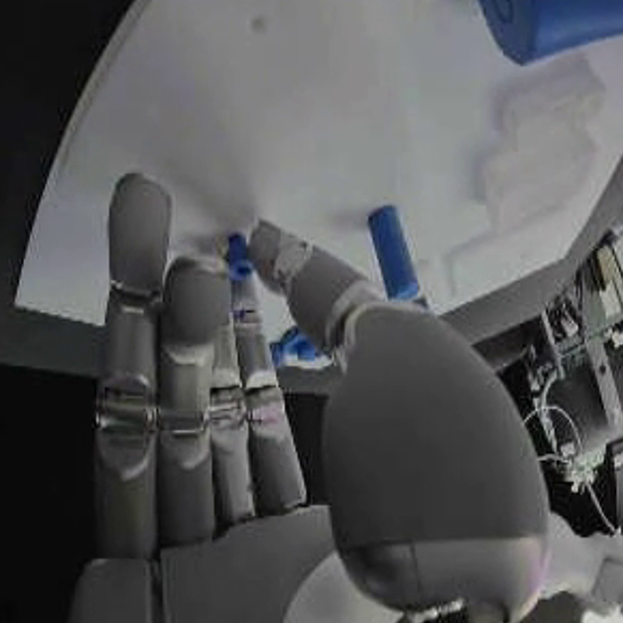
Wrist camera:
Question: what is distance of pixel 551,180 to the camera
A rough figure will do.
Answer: roughly 0.16 meters

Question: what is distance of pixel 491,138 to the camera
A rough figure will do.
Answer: roughly 0.12 meters

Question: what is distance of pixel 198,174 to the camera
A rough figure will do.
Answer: roughly 0.10 meters

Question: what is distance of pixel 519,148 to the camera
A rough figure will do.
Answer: roughly 0.13 meters

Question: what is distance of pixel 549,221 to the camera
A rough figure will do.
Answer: roughly 0.21 meters

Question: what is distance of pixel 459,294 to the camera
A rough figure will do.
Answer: roughly 0.32 meters

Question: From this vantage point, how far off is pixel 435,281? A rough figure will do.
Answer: roughly 0.26 meters

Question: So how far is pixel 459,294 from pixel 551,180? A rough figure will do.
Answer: roughly 0.17 meters

